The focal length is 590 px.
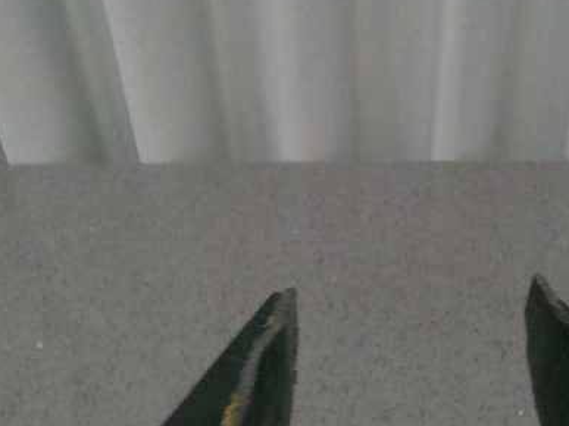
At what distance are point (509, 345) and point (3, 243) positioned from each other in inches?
17.62

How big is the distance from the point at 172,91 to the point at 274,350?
573 mm

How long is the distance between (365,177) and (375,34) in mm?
149

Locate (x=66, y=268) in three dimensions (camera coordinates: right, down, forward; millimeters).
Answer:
(-184, 46, 526)

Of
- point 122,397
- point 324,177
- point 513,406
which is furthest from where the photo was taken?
point 324,177

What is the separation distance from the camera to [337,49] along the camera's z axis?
577 millimetres

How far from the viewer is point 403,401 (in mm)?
374

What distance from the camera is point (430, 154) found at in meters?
0.625

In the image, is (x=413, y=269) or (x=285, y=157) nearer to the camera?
(x=413, y=269)

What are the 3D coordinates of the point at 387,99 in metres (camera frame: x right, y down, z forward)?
(0.107, -0.119, 0.600)

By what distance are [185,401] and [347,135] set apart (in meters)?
0.570

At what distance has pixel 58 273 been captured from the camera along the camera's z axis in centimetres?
51.9

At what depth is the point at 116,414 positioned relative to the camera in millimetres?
388

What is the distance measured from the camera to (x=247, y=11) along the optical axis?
57.2cm

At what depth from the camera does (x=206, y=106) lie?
63.8 cm

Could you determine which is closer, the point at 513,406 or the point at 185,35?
the point at 513,406

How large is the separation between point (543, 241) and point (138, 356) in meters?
0.344

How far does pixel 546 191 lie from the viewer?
56.8cm

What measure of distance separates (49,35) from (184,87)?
14.7cm

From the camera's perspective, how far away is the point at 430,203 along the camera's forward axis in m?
0.567

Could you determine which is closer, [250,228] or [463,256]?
[463,256]

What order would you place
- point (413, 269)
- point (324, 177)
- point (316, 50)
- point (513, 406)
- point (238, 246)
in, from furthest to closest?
point (324, 177) → point (316, 50) → point (238, 246) → point (413, 269) → point (513, 406)

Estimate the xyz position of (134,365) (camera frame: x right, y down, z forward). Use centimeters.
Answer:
(-10.2, 10.4, 42.3)
